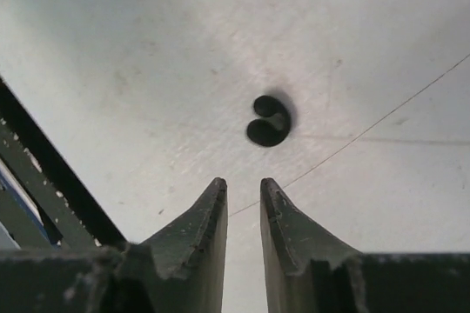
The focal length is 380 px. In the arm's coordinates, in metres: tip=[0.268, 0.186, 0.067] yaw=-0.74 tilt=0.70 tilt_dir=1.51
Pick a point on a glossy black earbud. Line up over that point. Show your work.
Glossy black earbud: at (267, 129)
Where the gripper would land: (296, 137)
Error right in the picture ≈ -0.013 m
Error up in the picture ≈ 0.005 m
Picture right, in the arm's axes = (cos(yaw), sin(yaw)) = (cos(-0.74), sin(-0.74)) = (0.738, -0.674)
Picture up, in the arm's axes = (-sin(yaw), cos(yaw)) = (0.674, 0.738)
Move = error right × picture right + error up × picture up = -0.013 × (0.738, -0.674) + 0.005 × (0.674, 0.738) = (-0.006, 0.012) m
New position = tip + move = (0.268, 0.186) + (-0.006, 0.012) = (0.262, 0.198) m
Length of the move = √((-0.006)² + 0.012²) = 0.013 m
Lined up to begin with (within 0.02 m)? 0.013 < 0.02, so yes
